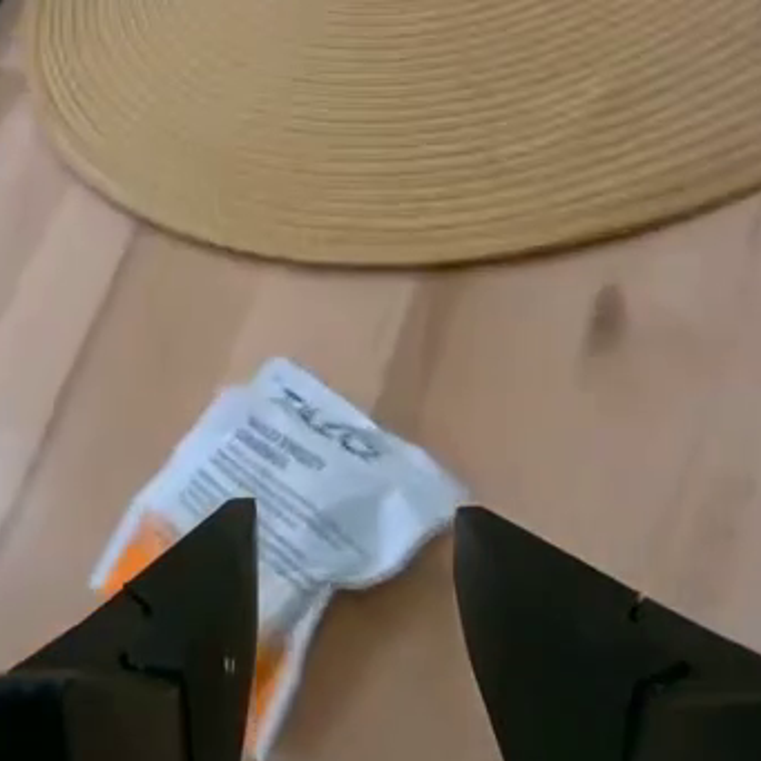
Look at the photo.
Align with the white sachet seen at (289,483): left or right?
left
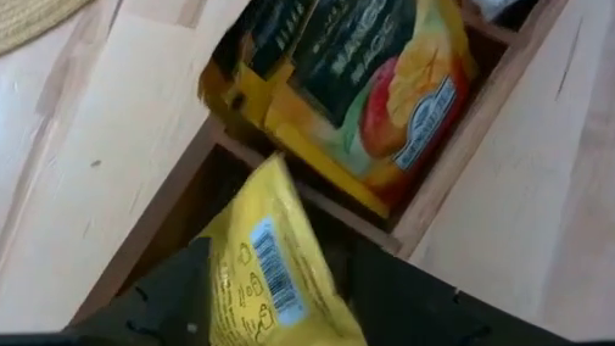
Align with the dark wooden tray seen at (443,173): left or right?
right
